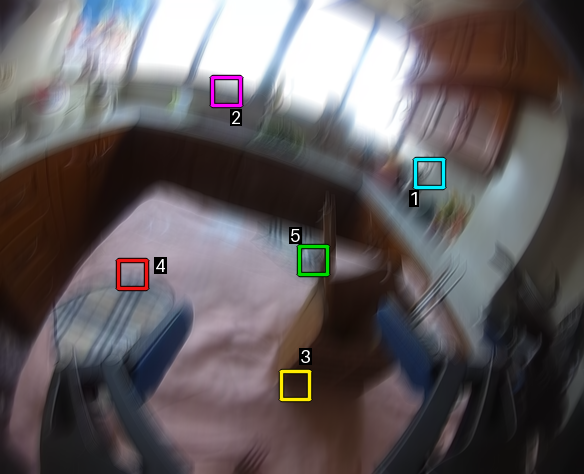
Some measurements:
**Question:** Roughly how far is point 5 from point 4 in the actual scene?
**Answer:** Approximately 27.0 cm.

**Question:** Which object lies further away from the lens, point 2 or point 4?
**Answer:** point 2

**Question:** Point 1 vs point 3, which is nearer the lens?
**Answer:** Pretty sure it's point 3.

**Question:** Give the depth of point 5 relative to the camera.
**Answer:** Roughly 21.5 cm from the viewpoint.

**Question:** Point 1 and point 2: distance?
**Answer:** It's about 162.2 cm.

